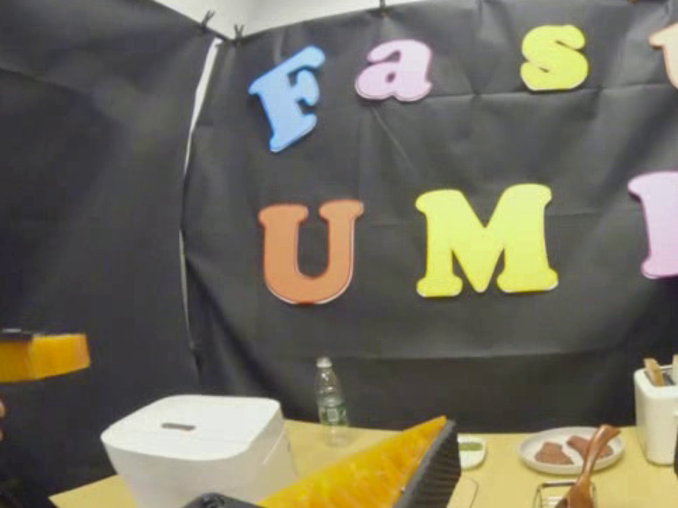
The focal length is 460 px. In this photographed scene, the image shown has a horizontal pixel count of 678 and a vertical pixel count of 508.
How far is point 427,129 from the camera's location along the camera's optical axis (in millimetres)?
1148

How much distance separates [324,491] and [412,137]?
1.154m

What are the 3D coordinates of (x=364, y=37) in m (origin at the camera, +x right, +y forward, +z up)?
(0.008, 1.256, 0.741)

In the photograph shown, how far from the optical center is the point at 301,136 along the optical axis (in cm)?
129.1

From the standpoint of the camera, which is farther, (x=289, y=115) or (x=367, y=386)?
(x=289, y=115)

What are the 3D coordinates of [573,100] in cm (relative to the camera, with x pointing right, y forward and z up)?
(57.6, 99.1, 46.9)

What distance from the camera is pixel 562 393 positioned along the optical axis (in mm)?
921

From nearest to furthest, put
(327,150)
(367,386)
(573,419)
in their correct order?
(573,419), (367,386), (327,150)

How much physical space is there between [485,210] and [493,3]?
734 mm

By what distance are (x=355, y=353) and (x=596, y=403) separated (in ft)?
2.031

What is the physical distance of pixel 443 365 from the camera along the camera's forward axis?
104.8cm

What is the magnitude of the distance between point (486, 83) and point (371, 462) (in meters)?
1.195

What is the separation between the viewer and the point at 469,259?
106.1cm

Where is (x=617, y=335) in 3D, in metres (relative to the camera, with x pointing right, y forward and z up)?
(0.627, 0.875, -0.225)

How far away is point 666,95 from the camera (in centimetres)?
87.0

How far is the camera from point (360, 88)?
1.231m

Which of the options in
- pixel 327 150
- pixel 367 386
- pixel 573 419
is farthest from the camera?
pixel 327 150

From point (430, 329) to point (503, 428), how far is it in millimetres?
332

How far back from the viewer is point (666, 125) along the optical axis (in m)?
0.872

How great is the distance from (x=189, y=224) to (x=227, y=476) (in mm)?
1001

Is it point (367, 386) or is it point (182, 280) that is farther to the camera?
point (182, 280)

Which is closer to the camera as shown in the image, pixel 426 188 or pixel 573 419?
pixel 573 419

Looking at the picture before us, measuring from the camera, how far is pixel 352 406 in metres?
1.132
